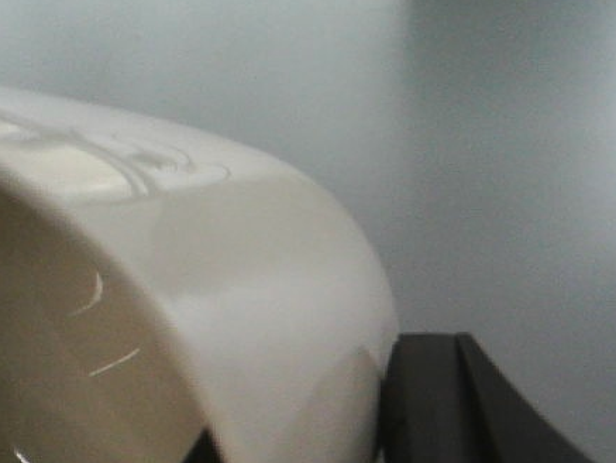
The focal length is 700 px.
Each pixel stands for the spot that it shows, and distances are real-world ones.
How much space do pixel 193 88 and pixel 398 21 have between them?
545mm

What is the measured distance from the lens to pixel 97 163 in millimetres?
97

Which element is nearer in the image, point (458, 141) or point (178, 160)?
point (178, 160)

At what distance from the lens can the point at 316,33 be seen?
1790 mm

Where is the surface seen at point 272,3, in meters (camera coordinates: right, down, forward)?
(-0.097, -0.625, 1.899)

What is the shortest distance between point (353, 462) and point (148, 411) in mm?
76

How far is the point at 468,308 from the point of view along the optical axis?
1.26m

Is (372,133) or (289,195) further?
(372,133)

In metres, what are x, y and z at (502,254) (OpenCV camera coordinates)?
(0.369, 0.044, 1.310)

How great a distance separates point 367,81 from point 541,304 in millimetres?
702

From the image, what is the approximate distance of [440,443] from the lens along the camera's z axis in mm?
96

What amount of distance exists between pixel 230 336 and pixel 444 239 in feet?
4.26

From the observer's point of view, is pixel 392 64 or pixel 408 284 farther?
pixel 392 64

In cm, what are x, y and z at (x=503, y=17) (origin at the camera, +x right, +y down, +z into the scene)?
(48.8, -53.4, 169.5)

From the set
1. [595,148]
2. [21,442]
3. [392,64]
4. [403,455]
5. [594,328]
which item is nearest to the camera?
[403,455]

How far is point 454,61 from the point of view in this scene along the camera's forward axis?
64.51 inches

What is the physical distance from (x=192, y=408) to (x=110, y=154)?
0.08m

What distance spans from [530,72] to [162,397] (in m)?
1.56

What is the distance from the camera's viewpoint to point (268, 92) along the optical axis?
169.1 cm

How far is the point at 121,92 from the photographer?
1788mm

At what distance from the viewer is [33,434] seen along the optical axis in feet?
0.56

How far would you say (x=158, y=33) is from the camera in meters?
1.91

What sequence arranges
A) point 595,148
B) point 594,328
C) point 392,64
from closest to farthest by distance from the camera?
1. point 594,328
2. point 595,148
3. point 392,64
